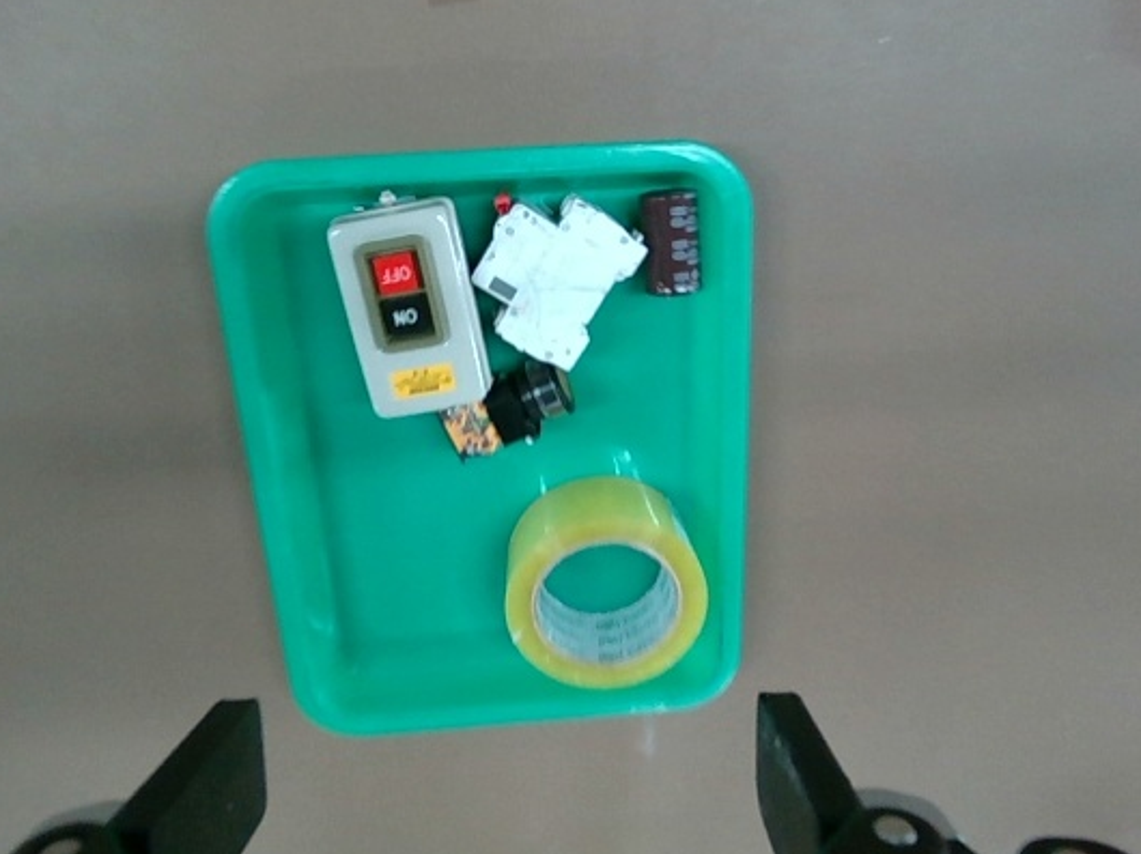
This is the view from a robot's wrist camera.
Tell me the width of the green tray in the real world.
around 10.3 inches
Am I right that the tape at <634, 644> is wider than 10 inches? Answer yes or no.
no
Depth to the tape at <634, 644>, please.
around 18.9 inches
